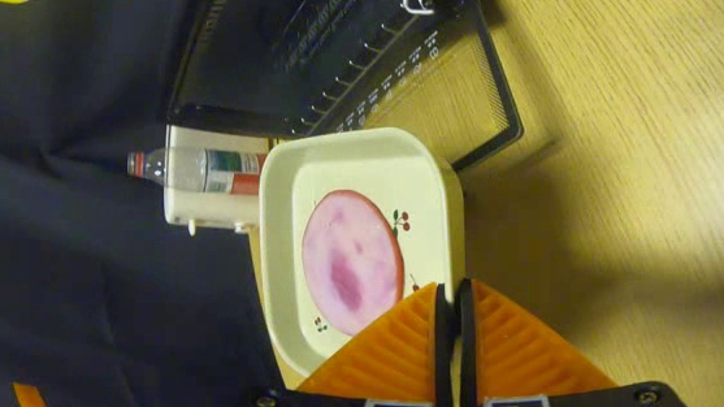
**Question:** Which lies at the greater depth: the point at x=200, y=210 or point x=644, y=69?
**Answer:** point at x=200, y=210

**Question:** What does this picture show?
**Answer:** Orange gripper fingers are at the edge of a cream-coloured container with a pink, slice-like item in it, on a wood-grain surface.

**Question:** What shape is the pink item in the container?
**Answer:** A flat oval

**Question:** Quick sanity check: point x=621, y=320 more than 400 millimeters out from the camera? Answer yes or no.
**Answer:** No.

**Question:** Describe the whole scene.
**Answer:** A pale container with small cherry designs sits on a light wood-grain surface, holding a flat pink item that looks like a slice of meat. Beside it are a clear plastic bottle, a white object and a black rack or basket, with dark fabric covering one side of the view. Two orange, ridged gripper fingers with black parts reach in at the bottom edge, next to the container.

